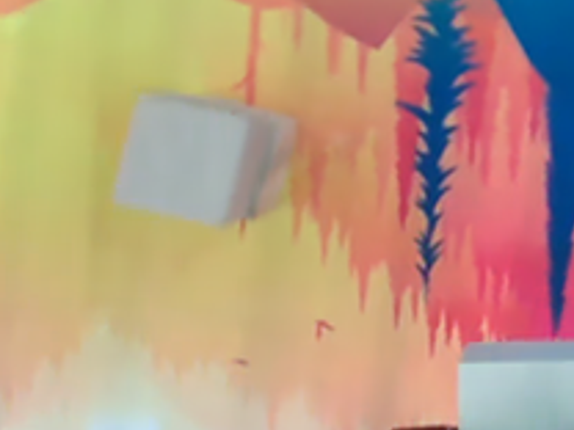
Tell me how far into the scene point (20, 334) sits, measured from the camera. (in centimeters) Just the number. 41.7
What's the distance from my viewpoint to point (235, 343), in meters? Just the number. 0.406
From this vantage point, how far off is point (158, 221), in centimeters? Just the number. 40.6
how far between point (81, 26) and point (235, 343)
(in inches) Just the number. 4.3
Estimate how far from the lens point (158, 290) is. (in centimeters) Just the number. 40.8
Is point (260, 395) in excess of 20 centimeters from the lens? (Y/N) Y
